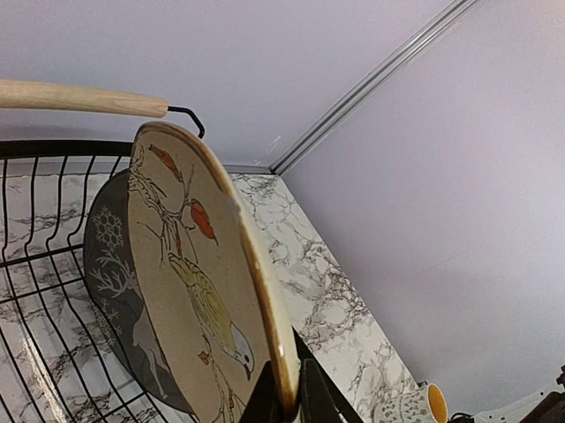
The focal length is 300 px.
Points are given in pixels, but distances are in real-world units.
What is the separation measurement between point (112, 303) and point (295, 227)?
0.476m

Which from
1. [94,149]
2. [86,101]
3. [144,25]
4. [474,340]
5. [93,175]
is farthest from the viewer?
[474,340]

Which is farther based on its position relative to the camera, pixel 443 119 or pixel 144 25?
pixel 443 119

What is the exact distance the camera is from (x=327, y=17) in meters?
0.416

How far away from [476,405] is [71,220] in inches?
37.80

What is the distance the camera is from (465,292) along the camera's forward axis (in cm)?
60.4

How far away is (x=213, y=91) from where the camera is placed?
17.01 inches

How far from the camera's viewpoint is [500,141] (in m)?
0.540

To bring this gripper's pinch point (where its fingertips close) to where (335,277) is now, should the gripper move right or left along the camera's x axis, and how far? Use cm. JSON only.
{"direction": "right", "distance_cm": 10.8}

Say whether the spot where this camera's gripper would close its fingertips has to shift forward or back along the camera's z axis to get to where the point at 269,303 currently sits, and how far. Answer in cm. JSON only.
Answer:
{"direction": "back", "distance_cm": 1.8}

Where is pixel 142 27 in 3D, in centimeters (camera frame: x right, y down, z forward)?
(-16.6, -21.7, 26.5)

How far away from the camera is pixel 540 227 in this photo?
0.503 meters

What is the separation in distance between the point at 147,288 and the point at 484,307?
70.4 centimetres

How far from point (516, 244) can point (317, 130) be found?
1.850 ft

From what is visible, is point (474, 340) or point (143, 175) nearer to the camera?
point (143, 175)

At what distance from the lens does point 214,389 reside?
146mm

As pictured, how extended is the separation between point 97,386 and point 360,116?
2.453ft

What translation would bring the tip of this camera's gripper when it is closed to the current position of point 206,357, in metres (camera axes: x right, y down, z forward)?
(-0.046, 0.023, 0.053)

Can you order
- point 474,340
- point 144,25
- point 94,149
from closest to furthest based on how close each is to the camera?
point 94,149, point 144,25, point 474,340

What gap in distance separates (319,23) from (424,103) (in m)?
0.346

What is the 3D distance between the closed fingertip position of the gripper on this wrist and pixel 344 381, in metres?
0.464

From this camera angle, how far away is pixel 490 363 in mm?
566

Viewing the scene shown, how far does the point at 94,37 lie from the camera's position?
9.24 inches

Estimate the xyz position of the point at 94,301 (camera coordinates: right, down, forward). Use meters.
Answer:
(-0.206, 0.090, 0.265)

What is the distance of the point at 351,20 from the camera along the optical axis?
45.2 cm

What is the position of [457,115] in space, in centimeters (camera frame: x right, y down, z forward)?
(39.4, -23.9, 58.8)

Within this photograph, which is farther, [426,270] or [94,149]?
[426,270]
